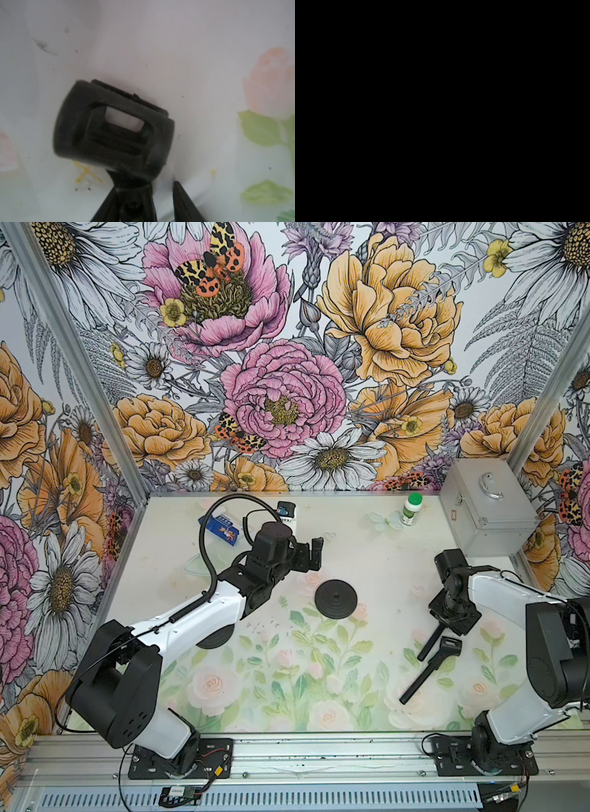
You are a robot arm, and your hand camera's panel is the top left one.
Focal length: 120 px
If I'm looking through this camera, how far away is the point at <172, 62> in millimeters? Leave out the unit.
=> 77
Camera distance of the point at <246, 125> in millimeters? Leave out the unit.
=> 85
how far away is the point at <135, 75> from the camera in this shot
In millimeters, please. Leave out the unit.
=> 79
